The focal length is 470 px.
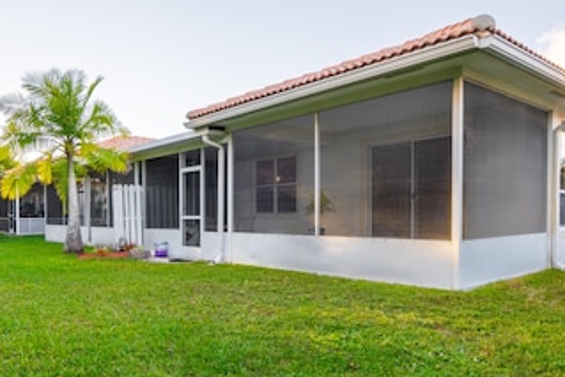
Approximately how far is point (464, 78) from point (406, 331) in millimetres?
3701

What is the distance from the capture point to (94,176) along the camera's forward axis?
49.4 ft

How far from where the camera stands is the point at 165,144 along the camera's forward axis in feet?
37.7

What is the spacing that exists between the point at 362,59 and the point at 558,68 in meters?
2.79

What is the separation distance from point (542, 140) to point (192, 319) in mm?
6727

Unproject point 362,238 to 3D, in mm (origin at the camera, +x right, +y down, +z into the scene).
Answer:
(1240, 794, 7370)

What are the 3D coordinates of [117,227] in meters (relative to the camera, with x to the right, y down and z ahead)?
(-4.88, 1.17, 13.73)

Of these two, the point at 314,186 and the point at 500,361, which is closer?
the point at 500,361

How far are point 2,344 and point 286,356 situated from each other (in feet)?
8.36

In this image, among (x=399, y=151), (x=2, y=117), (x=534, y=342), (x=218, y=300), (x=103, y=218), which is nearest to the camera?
(x=534, y=342)

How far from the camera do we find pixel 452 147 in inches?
253

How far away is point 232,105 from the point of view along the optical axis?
29.1 feet

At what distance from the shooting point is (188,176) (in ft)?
37.6

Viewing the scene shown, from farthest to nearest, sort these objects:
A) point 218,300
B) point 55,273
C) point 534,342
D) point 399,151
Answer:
point 55,273
point 399,151
point 218,300
point 534,342

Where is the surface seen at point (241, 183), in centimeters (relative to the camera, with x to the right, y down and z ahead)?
(-84, -9, 955)

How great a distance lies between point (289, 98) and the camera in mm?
7784

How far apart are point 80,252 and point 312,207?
7122mm

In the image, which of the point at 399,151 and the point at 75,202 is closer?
the point at 399,151

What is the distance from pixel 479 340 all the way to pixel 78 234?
1087 centimetres

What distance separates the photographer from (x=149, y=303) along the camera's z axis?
18.9 ft

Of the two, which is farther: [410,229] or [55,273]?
[55,273]

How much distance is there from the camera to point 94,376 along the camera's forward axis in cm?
338

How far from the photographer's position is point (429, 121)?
678 cm
